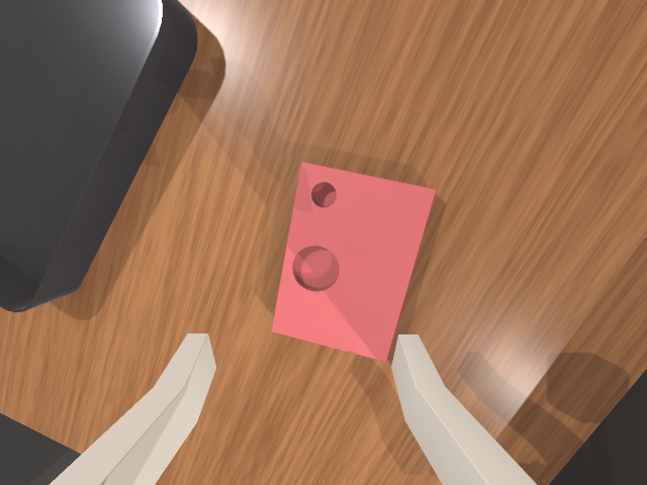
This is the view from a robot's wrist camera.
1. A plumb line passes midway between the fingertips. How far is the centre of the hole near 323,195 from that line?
6cm
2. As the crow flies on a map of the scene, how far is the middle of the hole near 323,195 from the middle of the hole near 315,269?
5cm
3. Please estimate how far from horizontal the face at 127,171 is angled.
90 deg
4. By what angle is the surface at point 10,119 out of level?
0 deg
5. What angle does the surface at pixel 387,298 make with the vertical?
90 deg
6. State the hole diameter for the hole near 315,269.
3cm
